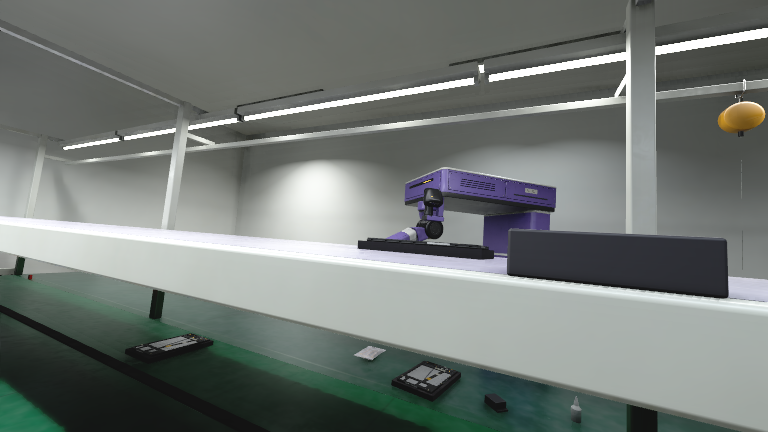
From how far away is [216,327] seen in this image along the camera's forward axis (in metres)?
1.426

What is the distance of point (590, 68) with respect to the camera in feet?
7.566

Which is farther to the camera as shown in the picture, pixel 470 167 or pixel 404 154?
pixel 404 154

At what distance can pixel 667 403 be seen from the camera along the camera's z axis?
0.142 meters

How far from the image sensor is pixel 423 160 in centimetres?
321.4

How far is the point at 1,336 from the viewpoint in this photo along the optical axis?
113.0 centimetres

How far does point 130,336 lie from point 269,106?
45.80 inches

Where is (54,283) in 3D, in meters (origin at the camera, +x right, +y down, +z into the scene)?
(-2.365, 0.484, 2.120)

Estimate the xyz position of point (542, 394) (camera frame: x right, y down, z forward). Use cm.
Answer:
(53.3, 60.0, 99.2)

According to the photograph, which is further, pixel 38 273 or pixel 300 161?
pixel 300 161

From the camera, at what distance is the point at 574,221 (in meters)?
2.550

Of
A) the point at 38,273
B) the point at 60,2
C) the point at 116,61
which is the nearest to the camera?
the point at 60,2

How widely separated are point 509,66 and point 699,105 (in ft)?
8.000

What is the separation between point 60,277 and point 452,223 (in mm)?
3361

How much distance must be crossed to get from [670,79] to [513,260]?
130.19 inches

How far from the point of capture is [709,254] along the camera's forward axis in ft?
0.483

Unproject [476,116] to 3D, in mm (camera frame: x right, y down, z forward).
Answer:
(333, -358, 1062)

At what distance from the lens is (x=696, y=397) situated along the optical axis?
138mm

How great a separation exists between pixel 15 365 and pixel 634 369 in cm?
153.9

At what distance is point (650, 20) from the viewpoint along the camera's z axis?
2.406 feet

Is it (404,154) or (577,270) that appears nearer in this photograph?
(577,270)

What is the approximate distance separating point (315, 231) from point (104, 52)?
8.343 feet

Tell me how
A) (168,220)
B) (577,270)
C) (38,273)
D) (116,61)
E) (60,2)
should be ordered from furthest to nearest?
(116,61), (38,273), (60,2), (168,220), (577,270)
